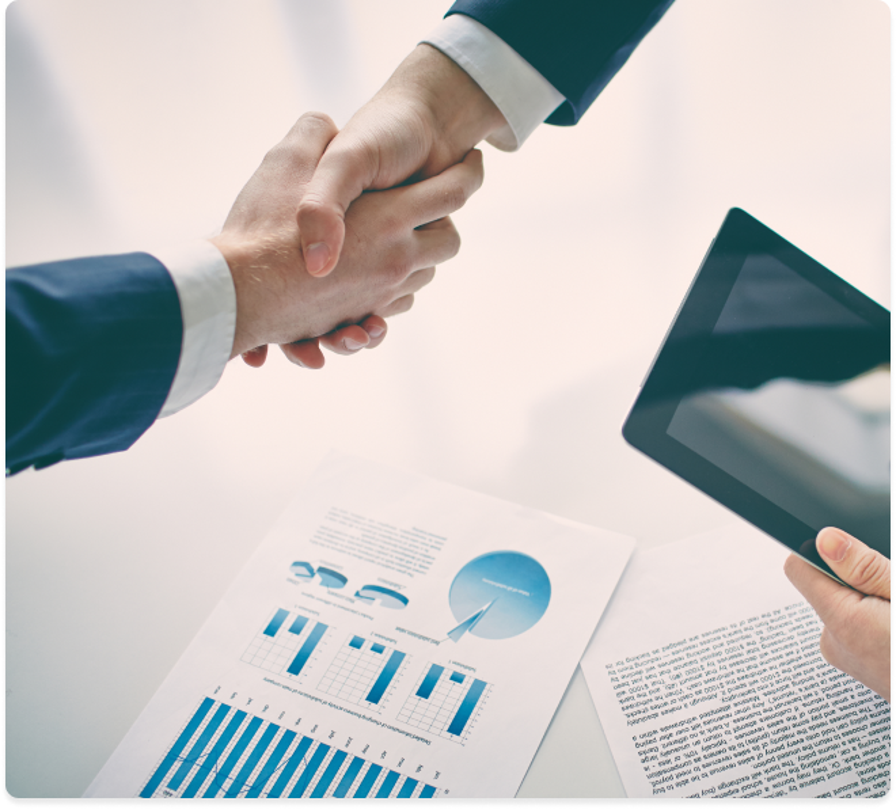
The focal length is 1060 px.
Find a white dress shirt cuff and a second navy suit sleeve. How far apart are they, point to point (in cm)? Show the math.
White dress shirt cuff: pixel (200, 319), depth: about 69.6 cm
Second navy suit sleeve: pixel (87, 356), depth: about 64.5 cm
Gap across the image: about 6.2 cm
Depth gap = 69.6 - 64.5 = 5.1 cm
Distance = sqrt(gap across the image^2 + depth gap^2) = sqrt(6.2^2 + 5.1^2) = 8.0 cm
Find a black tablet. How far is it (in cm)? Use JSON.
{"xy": [775, 392], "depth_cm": 66.7}
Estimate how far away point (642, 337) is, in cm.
89.5
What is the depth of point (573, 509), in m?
0.793
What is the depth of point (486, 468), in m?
0.831
